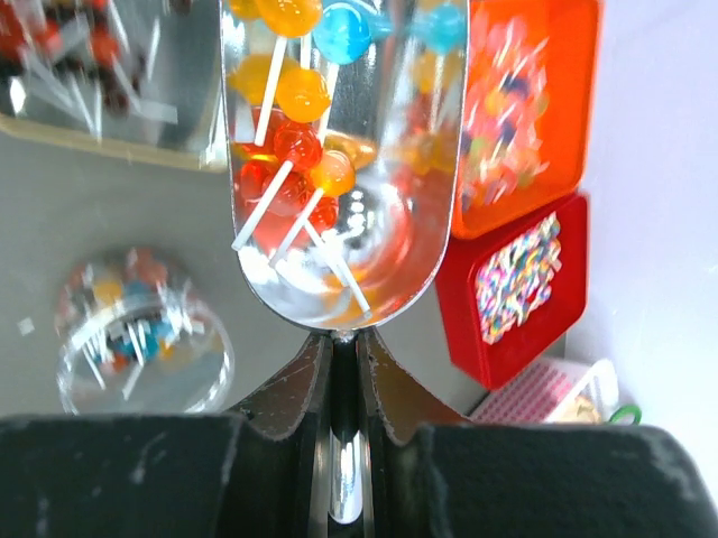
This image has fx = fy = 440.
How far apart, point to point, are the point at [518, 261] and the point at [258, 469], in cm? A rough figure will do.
52

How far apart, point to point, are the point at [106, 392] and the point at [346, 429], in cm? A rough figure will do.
28

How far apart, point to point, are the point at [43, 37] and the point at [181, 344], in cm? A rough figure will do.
21

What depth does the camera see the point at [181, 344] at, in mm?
332

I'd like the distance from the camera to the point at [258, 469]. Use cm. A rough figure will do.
3

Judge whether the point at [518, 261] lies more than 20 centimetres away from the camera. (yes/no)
yes

